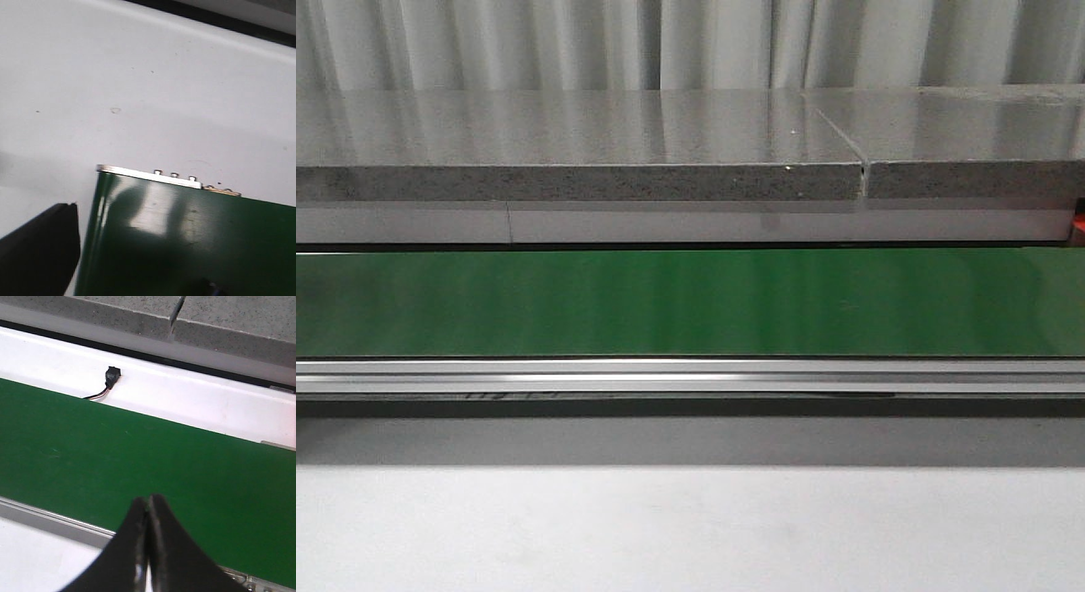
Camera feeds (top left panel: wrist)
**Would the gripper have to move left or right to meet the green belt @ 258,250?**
Right

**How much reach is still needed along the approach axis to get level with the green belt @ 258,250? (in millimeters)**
About 117 mm

